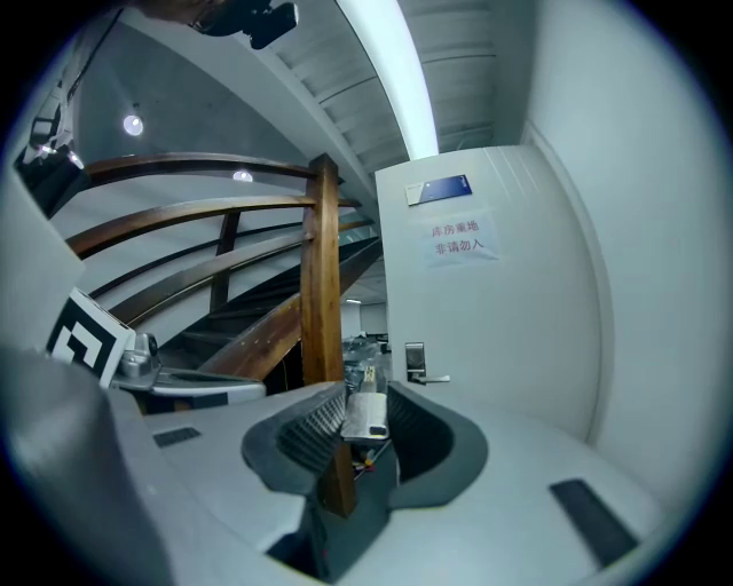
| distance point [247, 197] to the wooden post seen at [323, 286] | 478 millimetres |
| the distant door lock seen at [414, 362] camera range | 599 millimetres |
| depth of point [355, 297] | 3206 millimetres |
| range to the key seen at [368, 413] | 92 millimetres |
